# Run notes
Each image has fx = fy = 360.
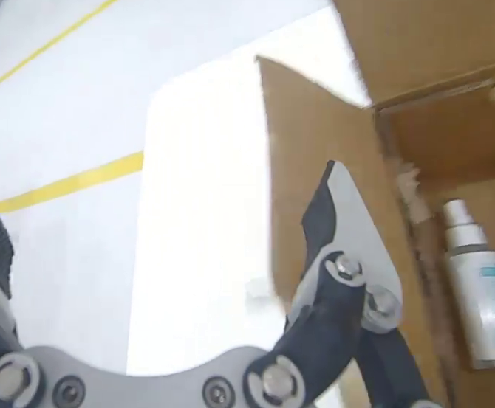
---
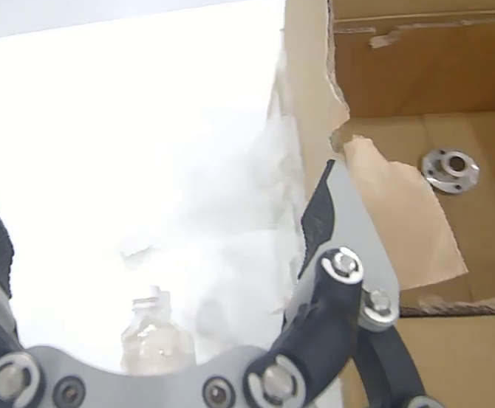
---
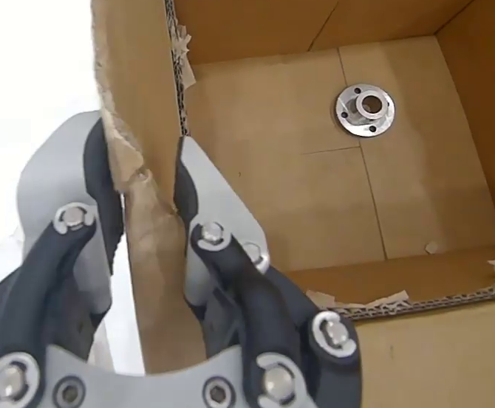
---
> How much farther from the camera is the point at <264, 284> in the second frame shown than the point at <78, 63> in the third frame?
6.9 centimetres
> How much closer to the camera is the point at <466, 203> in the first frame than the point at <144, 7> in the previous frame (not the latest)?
88.8 centimetres
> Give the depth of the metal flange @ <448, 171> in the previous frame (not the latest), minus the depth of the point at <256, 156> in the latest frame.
8.0 centimetres
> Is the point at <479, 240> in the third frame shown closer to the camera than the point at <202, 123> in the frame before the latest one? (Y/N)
Y
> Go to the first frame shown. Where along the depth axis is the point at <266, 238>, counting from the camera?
47.5 centimetres
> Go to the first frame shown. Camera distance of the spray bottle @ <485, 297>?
34.4 centimetres
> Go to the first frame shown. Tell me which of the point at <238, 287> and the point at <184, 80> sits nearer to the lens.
the point at <238, 287>
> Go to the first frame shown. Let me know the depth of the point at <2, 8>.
335.8 centimetres
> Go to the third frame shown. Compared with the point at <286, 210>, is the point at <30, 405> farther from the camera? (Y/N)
N
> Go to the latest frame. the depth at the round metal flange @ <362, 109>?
36.2 centimetres
